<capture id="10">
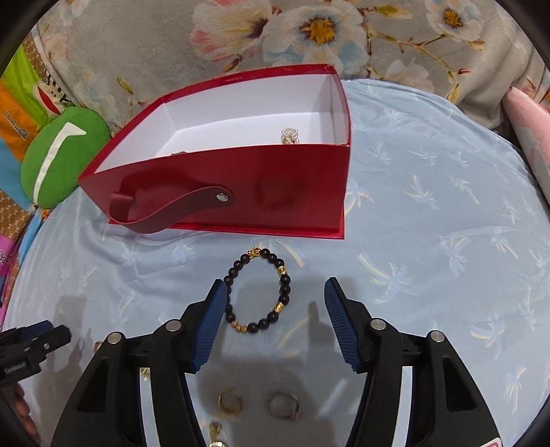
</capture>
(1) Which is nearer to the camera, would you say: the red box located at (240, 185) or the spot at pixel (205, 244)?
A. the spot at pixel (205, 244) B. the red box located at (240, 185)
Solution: B
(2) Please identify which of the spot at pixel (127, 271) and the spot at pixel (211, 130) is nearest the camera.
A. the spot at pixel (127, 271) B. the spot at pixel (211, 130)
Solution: A
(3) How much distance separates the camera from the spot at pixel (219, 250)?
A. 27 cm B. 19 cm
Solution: B
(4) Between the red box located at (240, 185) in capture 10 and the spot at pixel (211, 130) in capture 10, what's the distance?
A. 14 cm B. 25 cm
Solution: B
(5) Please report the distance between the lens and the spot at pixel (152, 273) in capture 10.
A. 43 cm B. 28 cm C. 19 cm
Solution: C
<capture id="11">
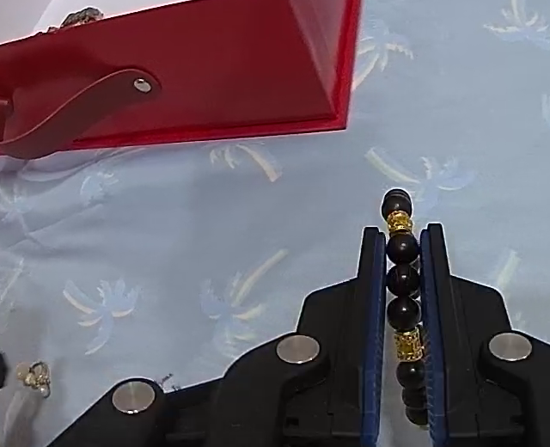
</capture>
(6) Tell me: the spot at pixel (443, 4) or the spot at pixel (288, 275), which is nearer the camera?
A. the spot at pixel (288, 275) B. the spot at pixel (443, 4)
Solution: A
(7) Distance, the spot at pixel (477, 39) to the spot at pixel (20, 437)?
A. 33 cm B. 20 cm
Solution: A
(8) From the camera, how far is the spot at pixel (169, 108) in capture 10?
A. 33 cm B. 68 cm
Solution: A
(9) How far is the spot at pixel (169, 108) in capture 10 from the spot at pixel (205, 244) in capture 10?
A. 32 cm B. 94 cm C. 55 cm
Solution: A
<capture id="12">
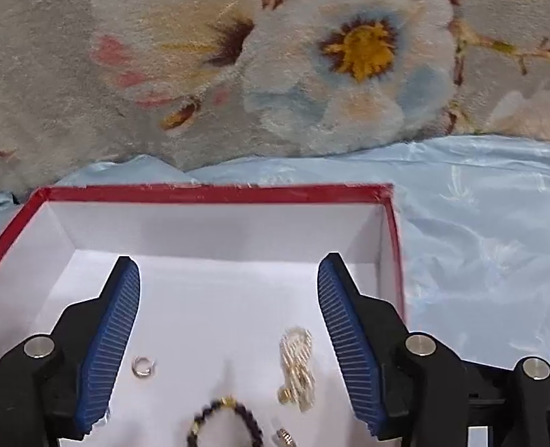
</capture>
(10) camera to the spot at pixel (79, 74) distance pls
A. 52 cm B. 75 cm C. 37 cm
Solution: C
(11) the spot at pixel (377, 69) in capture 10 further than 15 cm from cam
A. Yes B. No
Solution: A
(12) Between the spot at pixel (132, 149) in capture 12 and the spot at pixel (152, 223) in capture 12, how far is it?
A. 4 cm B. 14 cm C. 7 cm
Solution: B
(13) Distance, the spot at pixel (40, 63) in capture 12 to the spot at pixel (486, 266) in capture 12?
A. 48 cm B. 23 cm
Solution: A
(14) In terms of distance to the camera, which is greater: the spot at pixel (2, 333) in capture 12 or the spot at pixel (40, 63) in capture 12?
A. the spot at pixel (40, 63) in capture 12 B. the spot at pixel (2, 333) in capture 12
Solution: A
